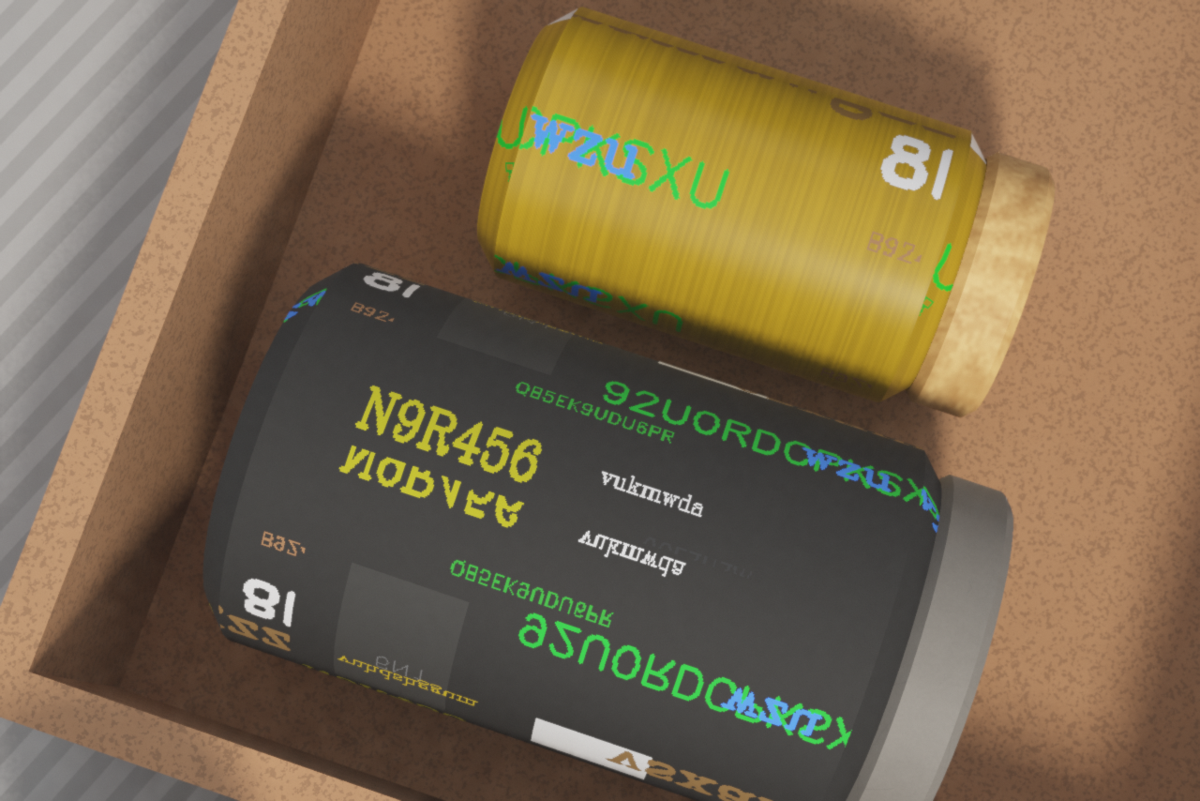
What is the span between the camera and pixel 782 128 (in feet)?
1.331

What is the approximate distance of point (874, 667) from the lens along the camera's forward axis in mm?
364

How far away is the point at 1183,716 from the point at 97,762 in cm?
24.5

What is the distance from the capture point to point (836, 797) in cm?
37.8

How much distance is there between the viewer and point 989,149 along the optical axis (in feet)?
1.535

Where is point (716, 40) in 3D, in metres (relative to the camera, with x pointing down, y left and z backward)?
(-0.086, -0.028, -0.473)

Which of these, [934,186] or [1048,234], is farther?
[1048,234]

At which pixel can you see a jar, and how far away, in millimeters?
[602, 551], 367 millimeters

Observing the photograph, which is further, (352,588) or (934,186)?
(934,186)

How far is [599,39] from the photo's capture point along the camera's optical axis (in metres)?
0.413

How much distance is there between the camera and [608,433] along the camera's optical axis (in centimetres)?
37.5

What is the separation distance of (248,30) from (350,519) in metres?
0.104

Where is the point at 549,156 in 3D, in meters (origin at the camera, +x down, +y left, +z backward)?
(-0.050, 0.010, -0.405)

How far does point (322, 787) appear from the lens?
370 millimetres

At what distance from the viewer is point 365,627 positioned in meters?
0.378

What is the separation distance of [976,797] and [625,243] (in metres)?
0.148

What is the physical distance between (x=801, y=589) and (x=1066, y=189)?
15.0 cm
